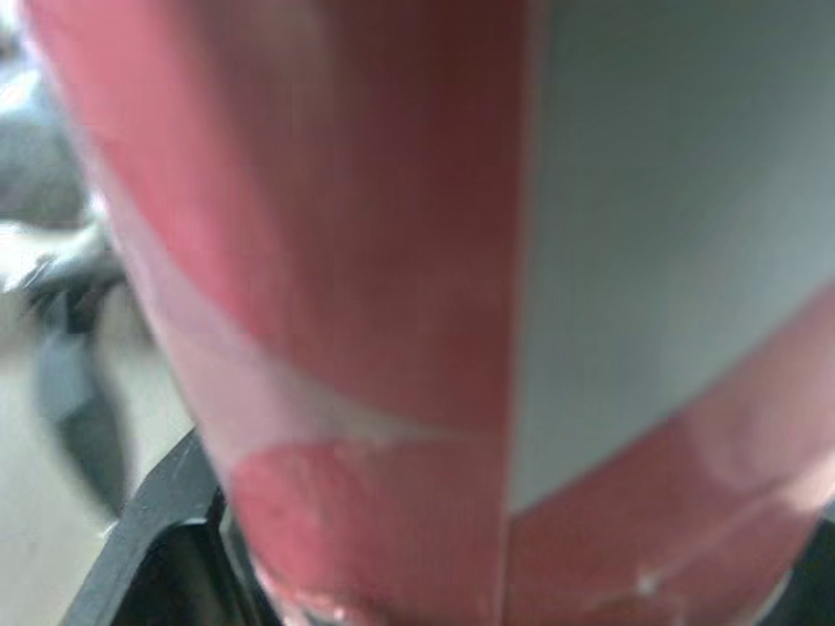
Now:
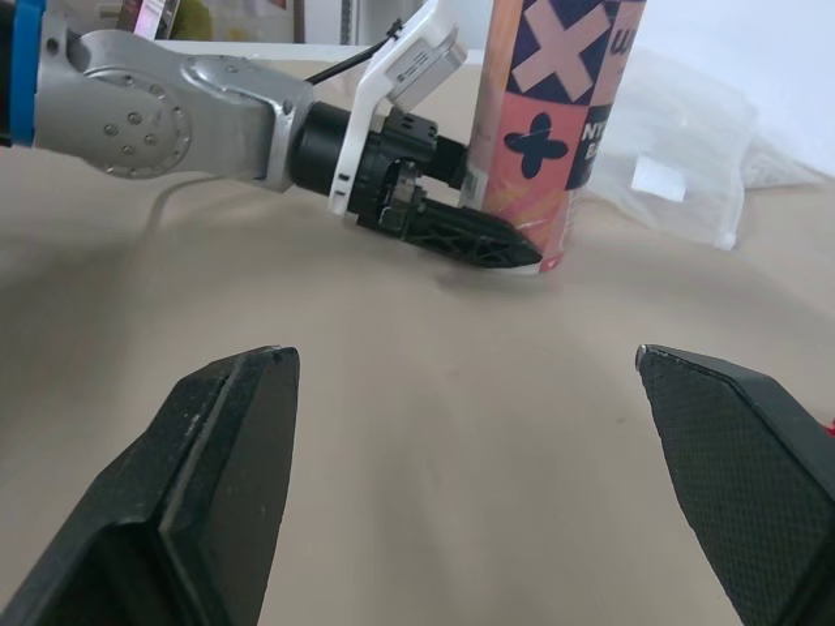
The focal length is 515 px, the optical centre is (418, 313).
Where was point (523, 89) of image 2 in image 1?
moved
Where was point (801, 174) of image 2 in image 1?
out of view
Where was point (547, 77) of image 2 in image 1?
moved
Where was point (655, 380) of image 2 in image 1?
on the gripper
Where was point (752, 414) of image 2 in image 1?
on the gripper
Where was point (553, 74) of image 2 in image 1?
moved
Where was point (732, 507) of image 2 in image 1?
on the gripper
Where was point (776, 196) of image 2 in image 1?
out of view
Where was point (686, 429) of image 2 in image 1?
on the gripper
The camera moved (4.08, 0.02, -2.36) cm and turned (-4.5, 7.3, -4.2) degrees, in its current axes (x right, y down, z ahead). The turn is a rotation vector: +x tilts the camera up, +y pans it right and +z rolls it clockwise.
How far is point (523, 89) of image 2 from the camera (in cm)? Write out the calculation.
Same point in image 1: it moved, so can't triangulate
Depth ~ 23.4 cm
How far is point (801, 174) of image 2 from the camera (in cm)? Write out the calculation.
Same point in image 1: out of view, so can't triangulate
Depth ~ 46.9 cm
